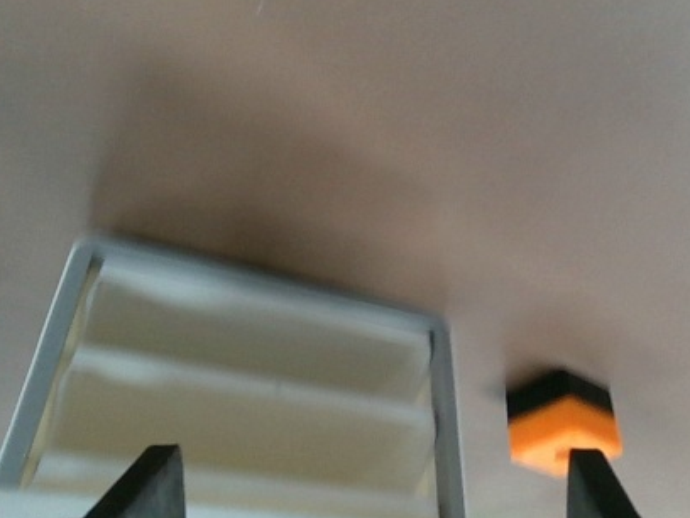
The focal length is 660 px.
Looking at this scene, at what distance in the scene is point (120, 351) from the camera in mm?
447

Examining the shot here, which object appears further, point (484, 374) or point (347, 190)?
point (484, 374)

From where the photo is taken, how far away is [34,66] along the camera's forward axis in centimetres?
36.6

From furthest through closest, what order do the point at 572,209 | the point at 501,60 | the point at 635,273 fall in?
the point at 635,273
the point at 572,209
the point at 501,60

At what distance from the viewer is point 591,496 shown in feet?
0.417

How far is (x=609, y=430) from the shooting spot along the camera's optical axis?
0.579 meters

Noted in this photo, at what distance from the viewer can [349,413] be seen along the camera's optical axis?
47.4 cm

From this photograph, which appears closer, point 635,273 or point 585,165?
point 585,165

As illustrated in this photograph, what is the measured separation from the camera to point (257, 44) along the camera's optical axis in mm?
342

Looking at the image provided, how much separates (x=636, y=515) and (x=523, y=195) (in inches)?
12.44

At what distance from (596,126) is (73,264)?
341 mm

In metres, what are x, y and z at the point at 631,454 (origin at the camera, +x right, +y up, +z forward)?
(0.331, -0.227, 0.733)

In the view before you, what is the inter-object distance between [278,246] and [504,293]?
176mm

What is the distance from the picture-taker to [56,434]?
406 mm

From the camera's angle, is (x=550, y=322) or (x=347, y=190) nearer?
(x=347, y=190)

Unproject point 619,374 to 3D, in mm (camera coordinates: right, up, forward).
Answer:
(256, -108, 589)

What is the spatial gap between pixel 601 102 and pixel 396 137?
0.118 m

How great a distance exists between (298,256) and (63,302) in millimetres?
154

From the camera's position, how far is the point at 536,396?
1.963 feet

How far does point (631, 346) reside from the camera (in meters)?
0.550

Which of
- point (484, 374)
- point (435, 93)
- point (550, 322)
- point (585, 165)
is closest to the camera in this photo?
point (435, 93)

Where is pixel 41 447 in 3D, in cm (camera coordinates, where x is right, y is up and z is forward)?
(-17.0, -10.6, 39.3)

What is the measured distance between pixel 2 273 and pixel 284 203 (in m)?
0.240
